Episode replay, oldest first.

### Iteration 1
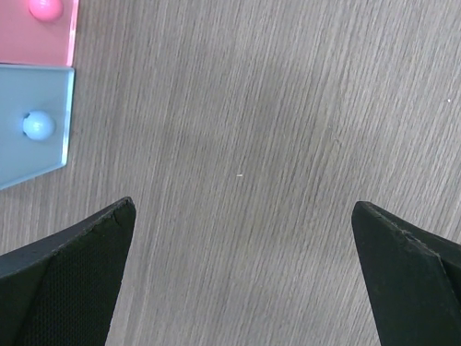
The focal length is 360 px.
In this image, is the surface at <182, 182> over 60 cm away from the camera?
no
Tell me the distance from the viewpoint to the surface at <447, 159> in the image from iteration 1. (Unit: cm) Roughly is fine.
22

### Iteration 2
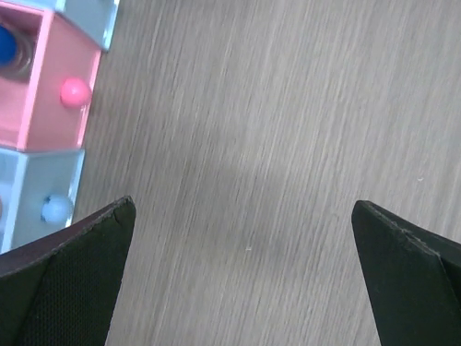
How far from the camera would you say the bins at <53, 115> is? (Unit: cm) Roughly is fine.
22
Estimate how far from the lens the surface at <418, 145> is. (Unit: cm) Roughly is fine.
27
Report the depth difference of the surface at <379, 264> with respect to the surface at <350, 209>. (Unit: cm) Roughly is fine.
-15

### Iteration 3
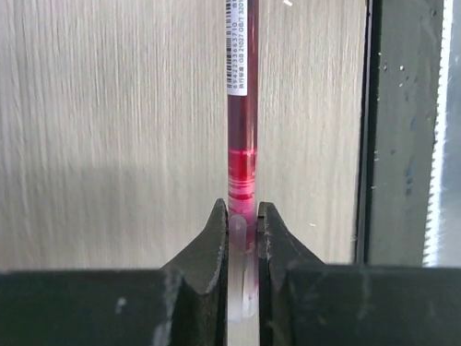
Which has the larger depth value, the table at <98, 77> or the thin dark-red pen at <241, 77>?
table
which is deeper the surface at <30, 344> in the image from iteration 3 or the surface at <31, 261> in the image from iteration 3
surface at <31, 261> in the image from iteration 3
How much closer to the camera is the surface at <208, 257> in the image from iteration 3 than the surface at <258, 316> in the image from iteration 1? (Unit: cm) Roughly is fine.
19
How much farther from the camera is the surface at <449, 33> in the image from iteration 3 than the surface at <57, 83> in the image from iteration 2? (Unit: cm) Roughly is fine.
19
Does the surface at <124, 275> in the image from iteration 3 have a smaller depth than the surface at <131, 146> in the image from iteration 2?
yes
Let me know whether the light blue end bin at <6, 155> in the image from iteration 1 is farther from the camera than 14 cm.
yes
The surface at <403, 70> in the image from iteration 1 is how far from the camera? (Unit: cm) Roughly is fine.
22
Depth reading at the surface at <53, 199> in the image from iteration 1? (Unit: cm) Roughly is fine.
29
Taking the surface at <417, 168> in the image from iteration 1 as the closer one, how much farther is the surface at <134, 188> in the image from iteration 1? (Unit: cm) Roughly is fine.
4
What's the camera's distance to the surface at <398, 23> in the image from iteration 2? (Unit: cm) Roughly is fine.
27
